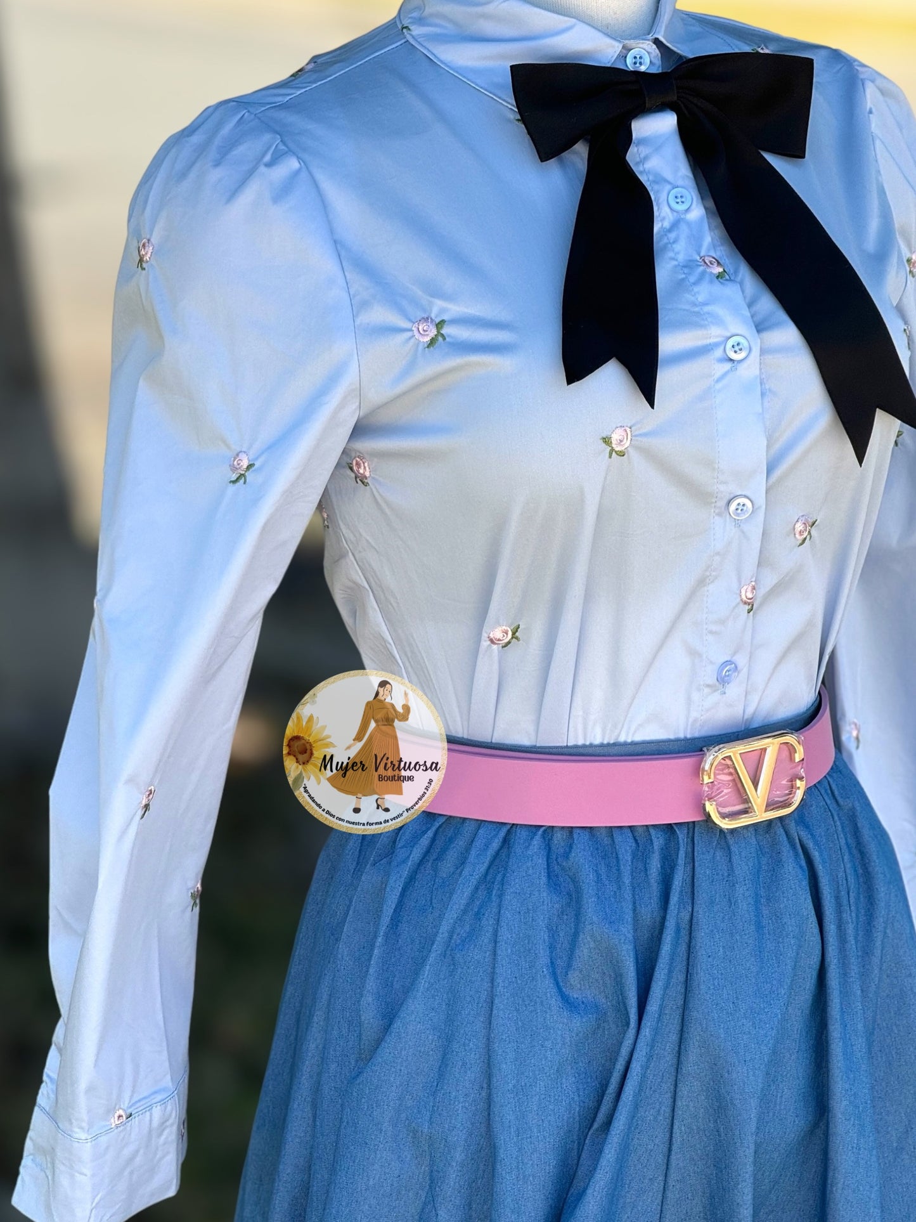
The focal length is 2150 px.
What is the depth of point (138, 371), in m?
1.22
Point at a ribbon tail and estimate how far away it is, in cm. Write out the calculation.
Position in the image: (612, 270)
Edges: (610, 126), (649, 404)
Apparent span = √((649 − 610)² + (404 − 126)²) = 281 px
Real span ≈ 15.4 cm
Distance from the camera = focal length × real span ÷ apparent span = 2150 × 15.4 ÷ 281 = 117.8 cm
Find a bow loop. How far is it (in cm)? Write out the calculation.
Position in the image: (755, 96)
Edges: (681, 64), (810, 120)
Apparent span = √((810 − 681)² + (120 − 64)²) = 141 px
Real span ≈ 8.3 cm
Distance from the camera = focal length × real span ÷ apparent span = 2150 × 8.3 ÷ 141 = 126.6 cm
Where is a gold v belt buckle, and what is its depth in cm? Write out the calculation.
Position in the image: (748, 788)
Edges: (703, 802), (804, 755)
Apparent span = √((804 − 703)² + (802 − 755)²) = 111 px
Real span ≈ 6.3 cm
Distance from the camera = focal length × real span ÷ apparent span = 2150 × 6.3 ÷ 111 = 122.0 cm
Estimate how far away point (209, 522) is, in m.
1.19
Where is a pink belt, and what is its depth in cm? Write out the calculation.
Position in the image: (640, 781)
Edges: (435, 799), (827, 770)
Apparent span = √((827 − 435)² + (799 − 770)²) = 393 px
Real span ≈ 22.3 cm
Distance from the camera = focal length × real span ÷ apparent span = 2150 × 22.3 ÷ 393 = 122.0 cm
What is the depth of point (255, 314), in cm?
118.0
